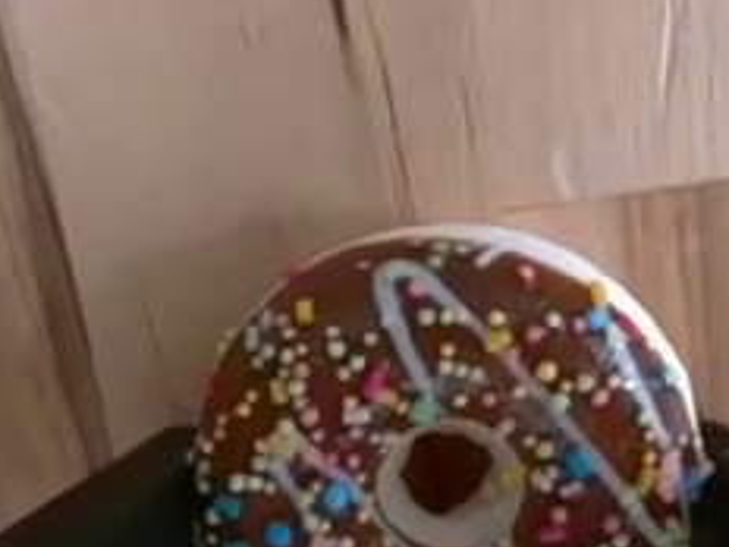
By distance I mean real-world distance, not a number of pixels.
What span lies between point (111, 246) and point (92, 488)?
0.028 meters

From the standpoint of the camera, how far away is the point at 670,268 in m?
0.105

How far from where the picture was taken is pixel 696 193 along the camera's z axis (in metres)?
0.103

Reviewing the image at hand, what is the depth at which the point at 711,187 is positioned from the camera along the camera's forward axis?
10.3 centimetres

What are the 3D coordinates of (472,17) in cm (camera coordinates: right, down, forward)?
(1.0, -2.5, 9.9)

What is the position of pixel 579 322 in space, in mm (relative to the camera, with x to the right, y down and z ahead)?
(18, 4, 83)

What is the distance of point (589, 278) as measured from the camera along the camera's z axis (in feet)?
0.277

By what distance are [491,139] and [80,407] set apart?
0.052 meters

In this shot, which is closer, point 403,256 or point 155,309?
point 403,256

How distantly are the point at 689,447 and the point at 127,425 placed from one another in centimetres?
5.8

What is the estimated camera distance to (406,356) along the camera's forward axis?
84mm

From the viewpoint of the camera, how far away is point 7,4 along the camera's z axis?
0.326 feet

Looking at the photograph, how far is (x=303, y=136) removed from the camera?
10.2cm

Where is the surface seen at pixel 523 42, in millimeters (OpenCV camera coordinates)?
(15, -22, 100)

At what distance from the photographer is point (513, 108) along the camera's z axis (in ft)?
0.332

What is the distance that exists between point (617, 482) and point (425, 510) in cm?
1.7

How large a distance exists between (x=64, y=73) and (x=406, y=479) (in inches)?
2.03

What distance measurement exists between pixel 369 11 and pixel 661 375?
0.044 m

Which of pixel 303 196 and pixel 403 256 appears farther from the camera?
pixel 303 196

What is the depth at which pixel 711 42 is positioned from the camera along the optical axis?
9.9 cm
